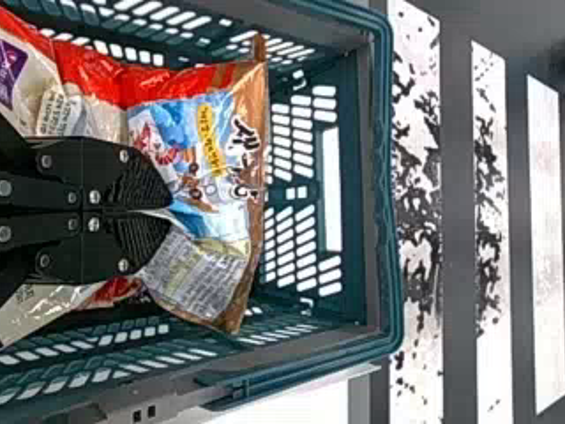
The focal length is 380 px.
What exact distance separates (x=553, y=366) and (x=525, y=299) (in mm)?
672

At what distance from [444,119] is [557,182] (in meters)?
1.509

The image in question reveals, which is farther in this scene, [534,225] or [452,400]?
[534,225]

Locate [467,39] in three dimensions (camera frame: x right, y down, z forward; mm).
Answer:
(1017, -952, 2073)

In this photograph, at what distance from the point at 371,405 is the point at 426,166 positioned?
3.541 ft

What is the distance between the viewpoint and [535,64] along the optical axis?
8.602ft

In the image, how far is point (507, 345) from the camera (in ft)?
7.301

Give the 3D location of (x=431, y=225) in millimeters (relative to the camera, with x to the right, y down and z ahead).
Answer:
(711, 63, 1810)

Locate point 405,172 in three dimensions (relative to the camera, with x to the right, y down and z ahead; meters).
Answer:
(0.550, -0.179, 1.706)

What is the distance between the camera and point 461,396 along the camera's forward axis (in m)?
1.912

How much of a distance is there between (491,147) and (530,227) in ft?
2.266

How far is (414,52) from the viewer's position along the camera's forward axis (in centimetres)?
177.9

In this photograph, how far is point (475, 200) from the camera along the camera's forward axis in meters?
2.062

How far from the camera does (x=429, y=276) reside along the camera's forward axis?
178.8 cm

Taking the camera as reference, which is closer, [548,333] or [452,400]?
[452,400]

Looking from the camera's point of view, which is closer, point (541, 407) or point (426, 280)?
point (426, 280)

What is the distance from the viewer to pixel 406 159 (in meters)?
1.719

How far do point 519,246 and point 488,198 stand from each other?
0.488 meters

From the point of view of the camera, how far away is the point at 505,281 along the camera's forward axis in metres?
2.236

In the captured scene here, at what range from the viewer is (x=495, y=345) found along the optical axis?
83.92 inches

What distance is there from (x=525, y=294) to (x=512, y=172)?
77.9 centimetres
